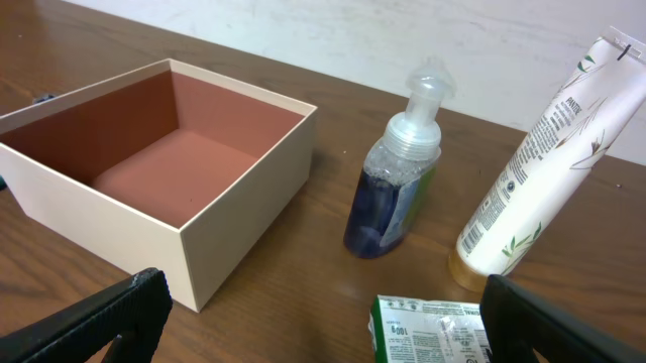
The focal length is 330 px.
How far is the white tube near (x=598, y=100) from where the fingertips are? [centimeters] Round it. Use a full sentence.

From the fingertips, the distance to the white tube near (x=598, y=100) comes to 21 cm.

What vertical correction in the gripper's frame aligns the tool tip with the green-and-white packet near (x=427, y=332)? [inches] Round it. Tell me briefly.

Move 5 in down.

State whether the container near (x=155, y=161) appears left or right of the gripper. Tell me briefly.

The container near (x=155, y=161) lies to the gripper's left.

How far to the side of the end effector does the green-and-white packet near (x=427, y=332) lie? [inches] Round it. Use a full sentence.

In the left-right direction, the green-and-white packet near (x=427, y=332) is displaced from the claw by 3 in right.

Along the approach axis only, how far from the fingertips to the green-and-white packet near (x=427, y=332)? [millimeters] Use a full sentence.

Ignoring sideways offset, the green-and-white packet near (x=427, y=332) is ahead of the fingertips along the gripper's pointing direction by 90 mm.

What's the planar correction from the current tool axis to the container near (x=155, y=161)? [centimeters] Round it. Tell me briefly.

Move the gripper 19 cm left and 6 cm down.

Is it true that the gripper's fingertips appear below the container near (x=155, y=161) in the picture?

Yes.

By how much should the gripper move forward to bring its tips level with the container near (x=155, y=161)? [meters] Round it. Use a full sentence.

Along the gripper's pointing direction, the container near (x=155, y=161) lies ahead of the fingertips by 0.27 m.

